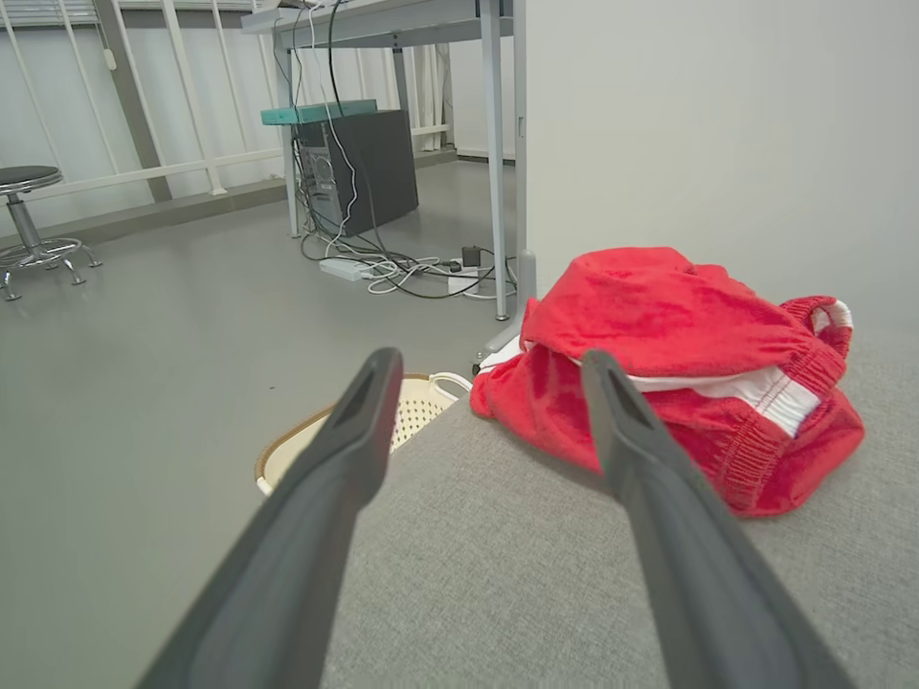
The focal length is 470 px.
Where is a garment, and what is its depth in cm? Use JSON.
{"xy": [680, 364], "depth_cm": 22.0}
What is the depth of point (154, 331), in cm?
139.1
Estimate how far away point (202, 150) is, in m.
2.498
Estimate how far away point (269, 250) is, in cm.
196.4
